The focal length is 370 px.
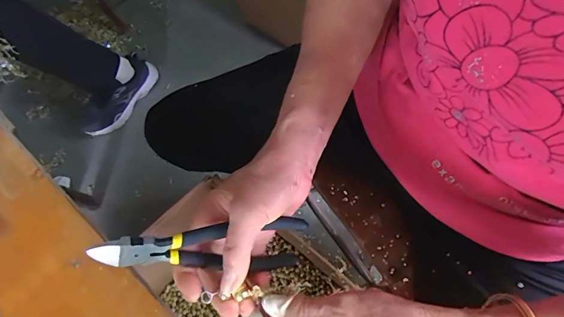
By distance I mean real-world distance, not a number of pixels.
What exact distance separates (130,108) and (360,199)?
759mm

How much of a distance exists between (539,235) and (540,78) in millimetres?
212

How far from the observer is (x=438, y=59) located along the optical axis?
23.5 centimetres

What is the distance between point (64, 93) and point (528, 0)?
125.3cm

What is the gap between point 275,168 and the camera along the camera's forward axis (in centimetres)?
26.5

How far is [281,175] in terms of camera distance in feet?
0.864

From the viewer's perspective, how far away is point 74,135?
40.98 inches

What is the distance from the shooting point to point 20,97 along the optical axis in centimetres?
105.0

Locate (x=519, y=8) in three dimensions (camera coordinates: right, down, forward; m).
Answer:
(0.117, -0.074, 0.183)

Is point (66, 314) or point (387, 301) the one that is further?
point (66, 314)

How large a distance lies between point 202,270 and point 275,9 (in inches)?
32.81

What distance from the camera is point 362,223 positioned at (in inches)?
20.53

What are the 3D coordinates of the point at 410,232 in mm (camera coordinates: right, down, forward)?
(177, 102, 513)

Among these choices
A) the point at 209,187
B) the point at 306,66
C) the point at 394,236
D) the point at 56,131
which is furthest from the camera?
the point at 56,131

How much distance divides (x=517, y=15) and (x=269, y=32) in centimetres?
99.4

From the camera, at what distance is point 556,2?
0.169 meters

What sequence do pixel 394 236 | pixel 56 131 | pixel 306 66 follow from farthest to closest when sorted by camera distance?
pixel 56 131
pixel 394 236
pixel 306 66

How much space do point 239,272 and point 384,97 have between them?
0.219m

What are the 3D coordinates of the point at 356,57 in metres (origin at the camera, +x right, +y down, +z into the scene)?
(0.067, -0.091, 0.335)

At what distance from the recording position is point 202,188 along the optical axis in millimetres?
667

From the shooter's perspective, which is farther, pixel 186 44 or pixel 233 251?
pixel 186 44

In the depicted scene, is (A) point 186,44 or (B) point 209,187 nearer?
(B) point 209,187

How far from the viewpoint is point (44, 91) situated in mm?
1091
